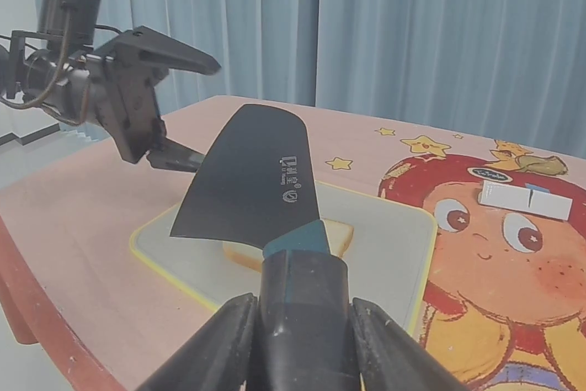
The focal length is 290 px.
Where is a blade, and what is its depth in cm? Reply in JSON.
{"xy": [252, 191], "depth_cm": 12.7}
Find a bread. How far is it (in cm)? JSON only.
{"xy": [340, 232], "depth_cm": 25.1}
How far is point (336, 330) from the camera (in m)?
0.070
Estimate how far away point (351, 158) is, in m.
0.415
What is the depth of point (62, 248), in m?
0.222
